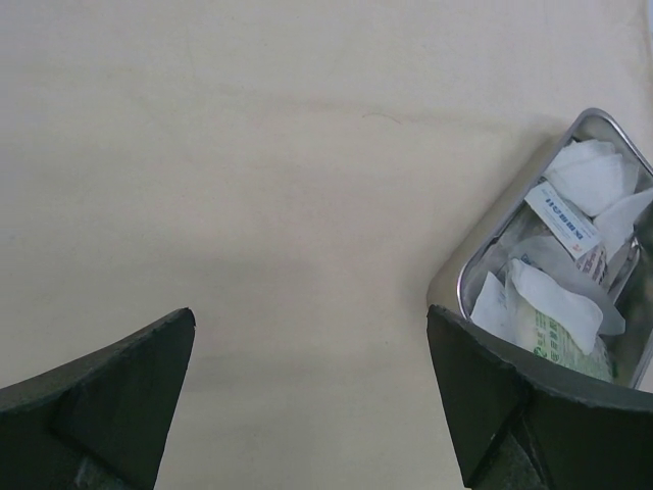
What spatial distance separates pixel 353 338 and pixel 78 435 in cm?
19.1

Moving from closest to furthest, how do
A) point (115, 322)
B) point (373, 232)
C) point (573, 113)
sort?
1. point (115, 322)
2. point (373, 232)
3. point (573, 113)

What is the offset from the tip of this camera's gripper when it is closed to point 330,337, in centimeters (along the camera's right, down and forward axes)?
(0.6, 3.2, 10.3)

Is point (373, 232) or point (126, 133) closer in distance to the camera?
point (126, 133)

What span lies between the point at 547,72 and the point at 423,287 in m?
0.265

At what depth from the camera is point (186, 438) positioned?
0.212 meters

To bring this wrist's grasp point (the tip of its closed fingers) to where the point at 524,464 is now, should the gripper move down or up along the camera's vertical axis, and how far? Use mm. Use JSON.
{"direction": "down", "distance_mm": 18}

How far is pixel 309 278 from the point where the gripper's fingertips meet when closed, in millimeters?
107

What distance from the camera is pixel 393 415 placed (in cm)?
25.5

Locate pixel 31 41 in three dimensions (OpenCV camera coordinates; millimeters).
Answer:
(-174, -119, 226)

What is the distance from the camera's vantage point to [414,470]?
25.2 cm

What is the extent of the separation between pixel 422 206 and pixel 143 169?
0.626 ft

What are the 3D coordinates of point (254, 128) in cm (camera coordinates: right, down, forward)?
(-5.2, -8.0, 26.4)

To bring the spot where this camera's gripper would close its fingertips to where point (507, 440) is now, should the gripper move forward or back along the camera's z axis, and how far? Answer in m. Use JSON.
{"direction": "back", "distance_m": 0.064}

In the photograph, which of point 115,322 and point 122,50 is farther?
point 122,50

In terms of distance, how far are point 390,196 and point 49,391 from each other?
0.796 feet

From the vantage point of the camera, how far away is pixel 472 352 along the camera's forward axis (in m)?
0.103

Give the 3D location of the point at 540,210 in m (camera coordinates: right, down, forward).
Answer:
(0.163, -0.029, 0.311)

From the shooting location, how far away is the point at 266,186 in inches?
10.15

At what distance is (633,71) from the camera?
43.7 centimetres

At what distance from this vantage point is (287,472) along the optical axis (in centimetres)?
22.6

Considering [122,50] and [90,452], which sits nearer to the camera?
[90,452]

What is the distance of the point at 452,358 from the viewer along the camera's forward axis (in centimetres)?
12.0

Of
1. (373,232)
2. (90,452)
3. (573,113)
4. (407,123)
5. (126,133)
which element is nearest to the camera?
(90,452)

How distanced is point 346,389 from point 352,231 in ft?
0.337

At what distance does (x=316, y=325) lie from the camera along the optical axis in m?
0.250

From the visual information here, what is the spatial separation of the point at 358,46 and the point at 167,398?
11.24 inches
